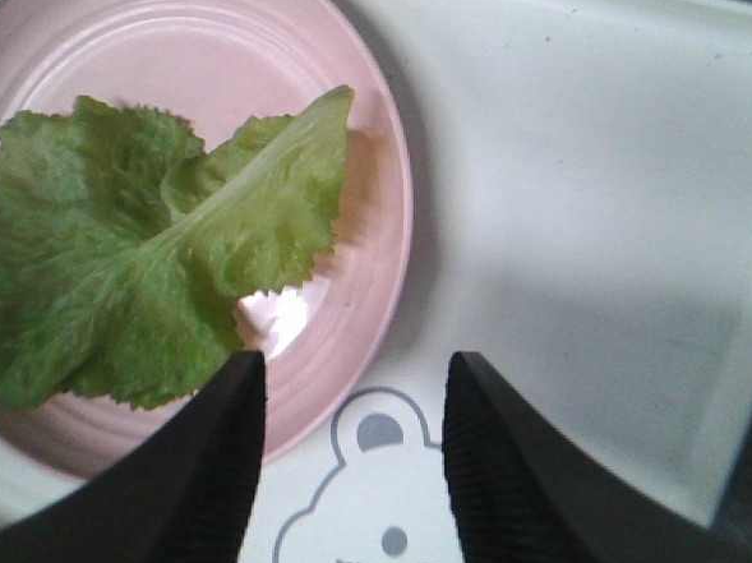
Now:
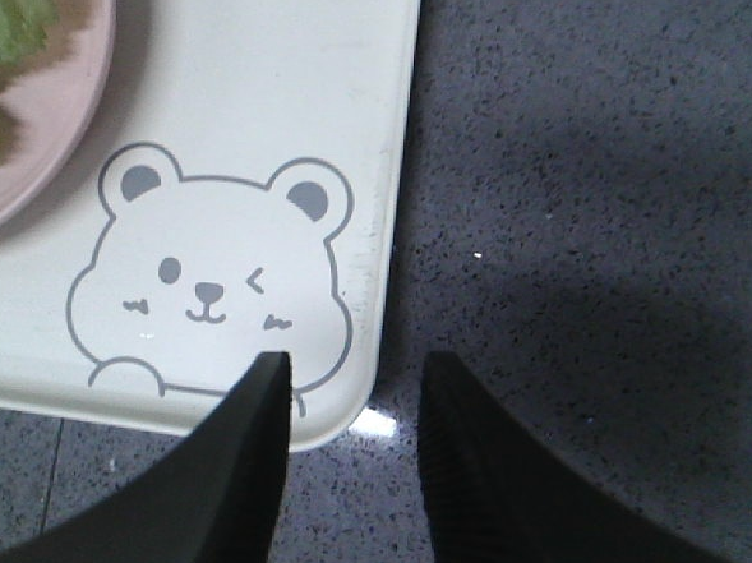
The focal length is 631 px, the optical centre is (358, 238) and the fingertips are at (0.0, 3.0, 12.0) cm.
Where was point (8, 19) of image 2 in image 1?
[279, 246]
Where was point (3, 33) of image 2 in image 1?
[270, 261]
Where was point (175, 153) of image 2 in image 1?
[425, 412]
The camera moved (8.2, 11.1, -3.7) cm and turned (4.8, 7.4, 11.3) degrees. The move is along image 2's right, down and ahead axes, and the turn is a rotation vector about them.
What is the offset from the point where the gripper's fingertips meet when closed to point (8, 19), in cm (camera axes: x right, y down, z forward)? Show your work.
Match in image 1: (279, 246)
Lens distortion: small
With the camera's turn undone = (279, 246) rotated by (-4.8, -7.4, -11.3) degrees = (203, 324)
Disparity in y = 324 - 19 = 305 px
Pixels from centre = 324 - 238 = 86 px
Depth = (focal length * move down - pixels from centre * move ahead) / disparity = (631 * 11.1 - 86 * (-3.7)) / 305 = (7004.1 - (-318.2)) / 305 = 7322.3 / 305 = 24.0 cm
Right of the camera: about -13.1 cm
Down from the camera: about -8.2 cm
Offset = (right, down, depth) - fingertips = (-13.1, -8.2, 24.0) - (0.0, 3.0, 12.0) = (-13.1, -11.2, 12.0) cm
Is that point where the fingertips would close? no
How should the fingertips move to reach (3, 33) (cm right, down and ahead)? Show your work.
Match in image 1: (270, 261)
Lens distortion: small
With the camera's turn undone = (270, 261) rotated by (-4.8, -7.4, -11.3) degrees = (196, 341)
Disparity in y = 341 - 33 = 308 px
Pixels from centre = 341 - 238 = 103 px
Depth = (focal length * move down - pixels from centre * move ahead) / disparity = (631 * 11.1 - 103 * (-3.7)) / 308 = (7004.1 - (-381.1)) / 308 = 7385.2 / 308 = 24.0 cm
Right of the camera: about -13.3 cm
Down from the camera: about -7.7 cm
Offset = (right, down, depth) - fingertips = (-13.3, -7.7, 24.0) - (0.0, 3.0, 12.0) = (-13.3, -10.7, 12.0) cm
Is that point where the fingertips would close? no
